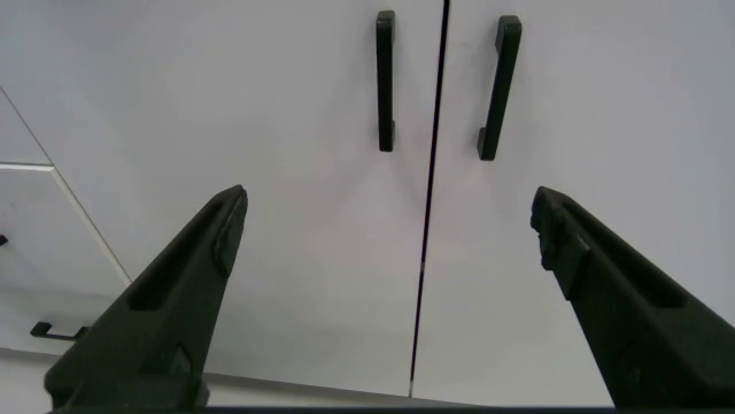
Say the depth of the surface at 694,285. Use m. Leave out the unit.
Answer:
0.360
